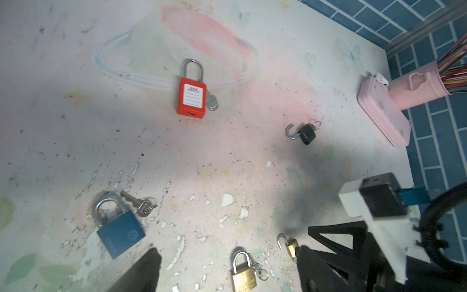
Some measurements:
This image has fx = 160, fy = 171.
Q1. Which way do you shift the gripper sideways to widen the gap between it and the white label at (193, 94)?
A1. right

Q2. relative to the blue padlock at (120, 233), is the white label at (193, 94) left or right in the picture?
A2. right

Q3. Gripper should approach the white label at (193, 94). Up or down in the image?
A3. up

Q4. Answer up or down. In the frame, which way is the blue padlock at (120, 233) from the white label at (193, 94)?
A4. down

